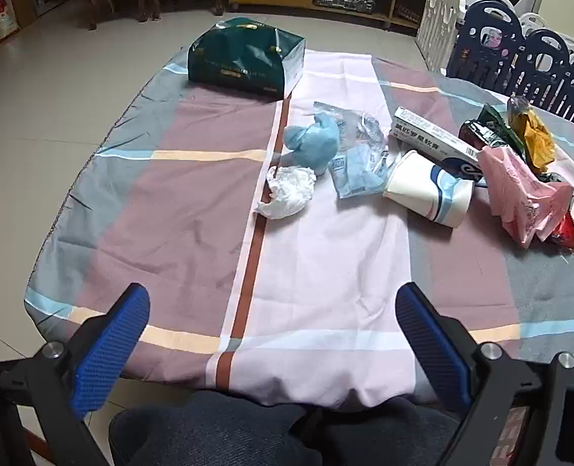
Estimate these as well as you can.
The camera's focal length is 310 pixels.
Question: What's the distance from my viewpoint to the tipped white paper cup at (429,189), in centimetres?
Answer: 27.4 cm

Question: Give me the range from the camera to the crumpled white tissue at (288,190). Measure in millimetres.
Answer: 271 mm

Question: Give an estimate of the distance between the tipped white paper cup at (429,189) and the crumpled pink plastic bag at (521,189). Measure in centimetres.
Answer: 10.7 cm

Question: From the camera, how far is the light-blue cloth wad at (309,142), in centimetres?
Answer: 28.3 cm

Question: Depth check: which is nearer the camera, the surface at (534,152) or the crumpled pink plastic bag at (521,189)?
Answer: the crumpled pink plastic bag at (521,189)

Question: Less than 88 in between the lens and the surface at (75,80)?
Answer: yes

